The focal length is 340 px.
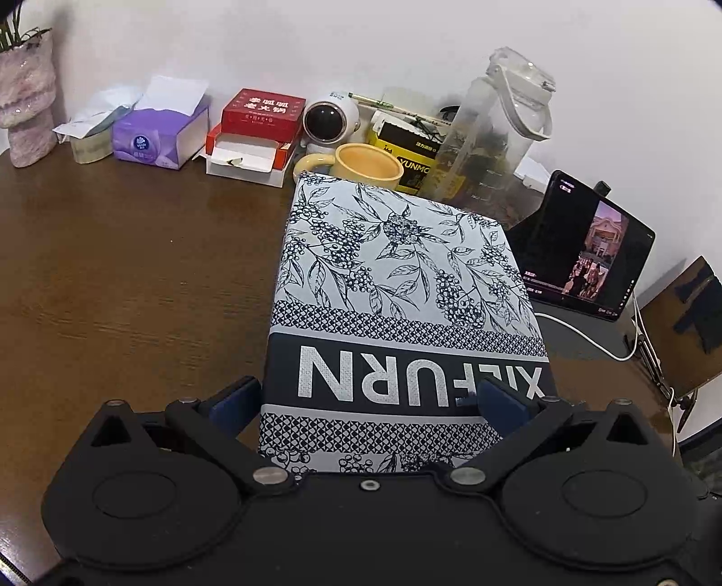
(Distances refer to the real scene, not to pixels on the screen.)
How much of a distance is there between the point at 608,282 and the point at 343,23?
57.9cm

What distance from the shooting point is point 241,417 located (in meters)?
0.112

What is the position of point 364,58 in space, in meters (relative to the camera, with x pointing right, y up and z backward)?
(-0.003, 0.342, -0.398)

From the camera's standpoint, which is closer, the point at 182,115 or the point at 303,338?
the point at 303,338

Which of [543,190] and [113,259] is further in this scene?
[543,190]

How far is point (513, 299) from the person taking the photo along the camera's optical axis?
0.181m

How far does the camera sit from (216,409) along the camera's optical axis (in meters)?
0.096

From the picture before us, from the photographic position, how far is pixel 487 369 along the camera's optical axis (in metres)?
0.148

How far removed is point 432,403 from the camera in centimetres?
13.1

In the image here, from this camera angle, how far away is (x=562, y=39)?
0.343 m

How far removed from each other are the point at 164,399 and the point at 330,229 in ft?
0.655

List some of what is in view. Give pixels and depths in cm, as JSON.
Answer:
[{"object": "brown counter", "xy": [112, 270], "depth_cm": 27.9}]

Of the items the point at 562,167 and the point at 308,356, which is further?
the point at 562,167

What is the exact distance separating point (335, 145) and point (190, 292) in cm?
29.0

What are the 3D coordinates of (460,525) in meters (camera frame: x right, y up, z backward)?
(0.016, -0.039, -0.044)

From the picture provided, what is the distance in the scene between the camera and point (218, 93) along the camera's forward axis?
410mm

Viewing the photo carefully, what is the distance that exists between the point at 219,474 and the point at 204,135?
0.520 m

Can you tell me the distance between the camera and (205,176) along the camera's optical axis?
411mm
